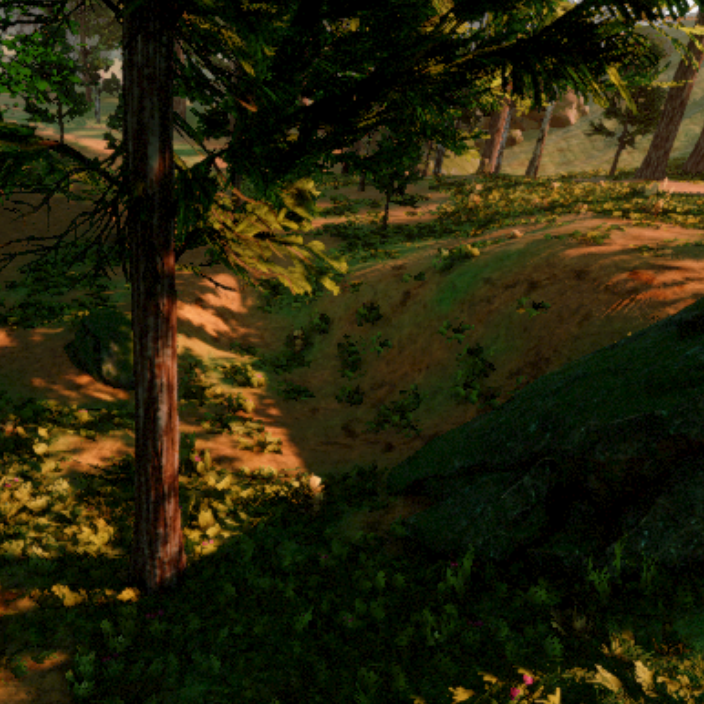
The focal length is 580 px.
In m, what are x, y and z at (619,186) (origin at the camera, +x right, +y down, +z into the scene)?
(9.61, -5.75, 21.92)

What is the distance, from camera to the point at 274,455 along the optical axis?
33.4 feet

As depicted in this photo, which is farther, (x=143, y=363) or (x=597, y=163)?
(x=597, y=163)

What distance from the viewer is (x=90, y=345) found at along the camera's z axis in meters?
11.4

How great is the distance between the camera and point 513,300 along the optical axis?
1122 centimetres

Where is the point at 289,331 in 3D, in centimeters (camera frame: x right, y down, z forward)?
(-161, -44, 1524)

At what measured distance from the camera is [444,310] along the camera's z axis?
12411 mm

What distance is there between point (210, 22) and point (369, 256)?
11.3m

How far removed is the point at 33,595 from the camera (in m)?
6.35

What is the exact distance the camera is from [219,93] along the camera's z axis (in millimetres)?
19044

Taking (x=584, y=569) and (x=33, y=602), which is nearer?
(x=584, y=569)

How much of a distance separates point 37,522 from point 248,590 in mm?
3118

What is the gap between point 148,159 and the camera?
525 centimetres

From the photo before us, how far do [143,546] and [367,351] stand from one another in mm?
7908

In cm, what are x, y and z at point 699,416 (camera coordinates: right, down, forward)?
(270, 52, 448)

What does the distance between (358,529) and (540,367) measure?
408 centimetres

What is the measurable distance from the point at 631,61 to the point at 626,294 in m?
6.94

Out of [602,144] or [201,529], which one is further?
[602,144]

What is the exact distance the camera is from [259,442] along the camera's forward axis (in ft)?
34.0

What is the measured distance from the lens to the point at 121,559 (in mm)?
7086

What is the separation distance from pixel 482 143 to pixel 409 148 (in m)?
50.8

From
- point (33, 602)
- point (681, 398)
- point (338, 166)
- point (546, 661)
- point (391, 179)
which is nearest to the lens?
point (546, 661)

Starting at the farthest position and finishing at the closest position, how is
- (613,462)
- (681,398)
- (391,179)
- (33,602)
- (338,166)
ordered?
(338,166) → (391,179) → (33,602) → (613,462) → (681,398)
